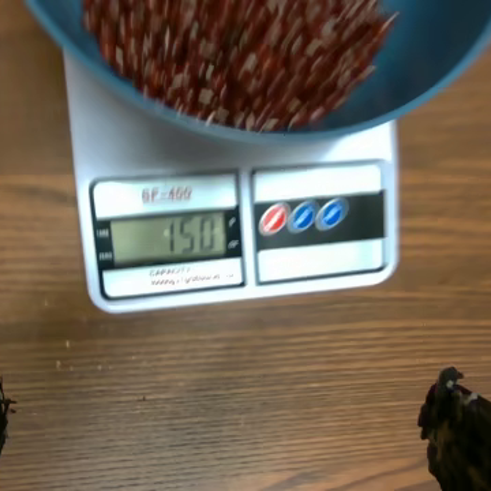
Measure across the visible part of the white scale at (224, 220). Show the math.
True size ≈ 15.5 cm
Edges: (77, 186), (396, 158)
Size in pixels = √((396 − 77)² + (186 − 158)²) = 320 px
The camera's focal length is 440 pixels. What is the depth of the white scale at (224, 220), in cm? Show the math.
Distance = focal length × true size / size in pixels = 440 × 15.5 / 320 = 21.3 cm
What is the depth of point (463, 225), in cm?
24.8
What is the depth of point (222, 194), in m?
0.209
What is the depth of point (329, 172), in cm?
21.6
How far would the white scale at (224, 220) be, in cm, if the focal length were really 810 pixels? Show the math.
Distance = focal length × true size / size in pixels = 810 × 15.5 / 320 = 39.2 cm
